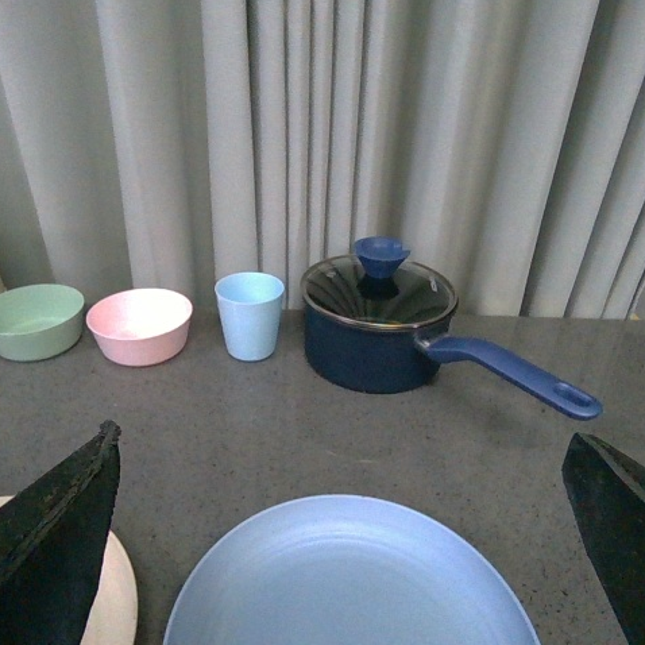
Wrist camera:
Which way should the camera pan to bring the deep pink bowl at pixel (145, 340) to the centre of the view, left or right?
Left
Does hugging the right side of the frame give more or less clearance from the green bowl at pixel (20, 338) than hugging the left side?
More
